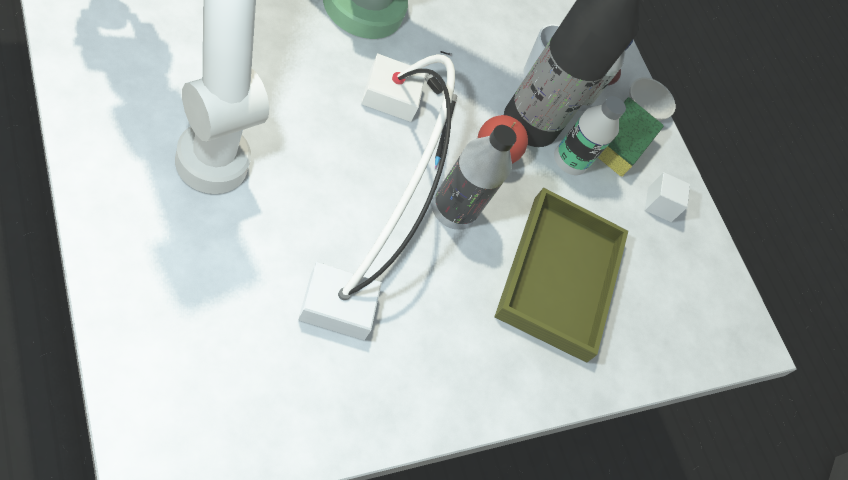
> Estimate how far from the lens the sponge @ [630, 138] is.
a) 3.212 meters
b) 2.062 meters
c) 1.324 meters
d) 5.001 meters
c
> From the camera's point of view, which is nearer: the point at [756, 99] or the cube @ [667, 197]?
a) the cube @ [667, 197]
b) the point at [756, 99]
a
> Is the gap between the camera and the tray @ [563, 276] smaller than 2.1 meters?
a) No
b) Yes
b
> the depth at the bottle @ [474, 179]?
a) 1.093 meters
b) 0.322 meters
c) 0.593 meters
a
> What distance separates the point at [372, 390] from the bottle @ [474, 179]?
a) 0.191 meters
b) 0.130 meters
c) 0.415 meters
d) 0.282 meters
d
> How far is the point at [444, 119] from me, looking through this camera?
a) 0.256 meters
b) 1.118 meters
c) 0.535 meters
b
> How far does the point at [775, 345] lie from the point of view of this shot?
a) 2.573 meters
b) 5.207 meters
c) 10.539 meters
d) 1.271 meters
d
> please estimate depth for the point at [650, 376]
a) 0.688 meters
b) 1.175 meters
b
